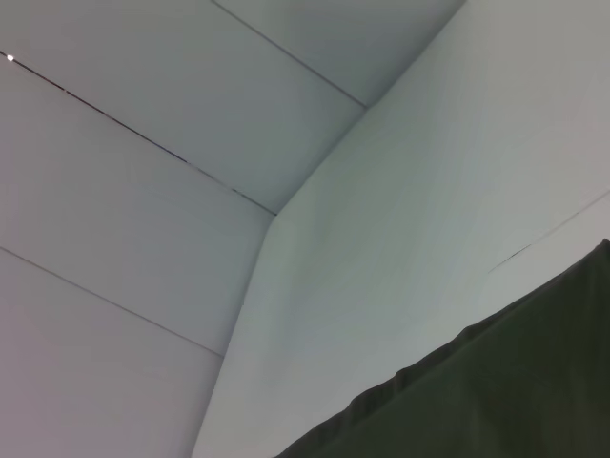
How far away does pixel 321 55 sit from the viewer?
1.030 m

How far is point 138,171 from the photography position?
1.203 m

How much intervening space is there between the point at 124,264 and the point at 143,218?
11.3cm

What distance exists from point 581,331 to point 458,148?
33.0 cm

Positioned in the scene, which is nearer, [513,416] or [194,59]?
[513,416]

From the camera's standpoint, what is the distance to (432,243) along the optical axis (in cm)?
58.1

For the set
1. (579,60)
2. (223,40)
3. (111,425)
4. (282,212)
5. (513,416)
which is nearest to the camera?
(513,416)

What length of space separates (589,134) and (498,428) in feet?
0.771

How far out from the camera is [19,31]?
1.120 metres

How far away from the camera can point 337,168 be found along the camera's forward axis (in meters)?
1.063

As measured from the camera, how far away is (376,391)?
0.526 metres

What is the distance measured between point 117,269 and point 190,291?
14.0cm

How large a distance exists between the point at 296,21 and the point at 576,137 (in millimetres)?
650

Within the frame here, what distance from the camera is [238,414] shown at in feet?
2.755

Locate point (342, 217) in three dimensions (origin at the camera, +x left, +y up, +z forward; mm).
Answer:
(-49, 22, 886)

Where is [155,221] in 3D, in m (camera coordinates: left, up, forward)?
(0.310, 0.019, 1.162)

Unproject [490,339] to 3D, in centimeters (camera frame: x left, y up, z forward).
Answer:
(-13.0, -7.8, 41.9)

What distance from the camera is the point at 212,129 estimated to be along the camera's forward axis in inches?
47.13

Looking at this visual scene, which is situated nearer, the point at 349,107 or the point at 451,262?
the point at 451,262

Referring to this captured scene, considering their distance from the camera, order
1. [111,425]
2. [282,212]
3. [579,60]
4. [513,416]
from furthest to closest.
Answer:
[282,212] > [111,425] > [579,60] > [513,416]

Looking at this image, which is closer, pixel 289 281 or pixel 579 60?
pixel 579 60

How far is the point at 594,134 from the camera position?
443mm

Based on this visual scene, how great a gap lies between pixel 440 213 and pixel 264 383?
14.62 inches
